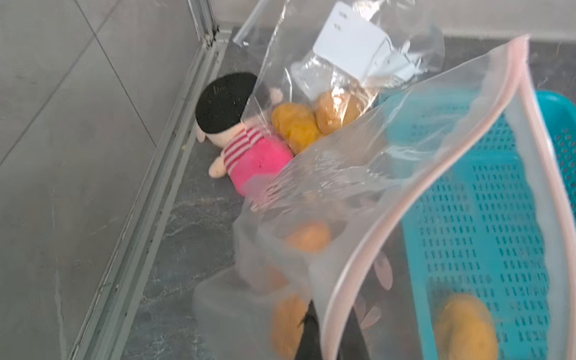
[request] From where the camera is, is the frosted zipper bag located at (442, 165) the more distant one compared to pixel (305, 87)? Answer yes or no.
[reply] no
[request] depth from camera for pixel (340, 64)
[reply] About 42.8 cm.
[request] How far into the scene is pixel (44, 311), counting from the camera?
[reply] Roughly 44.8 cm from the viewpoint.
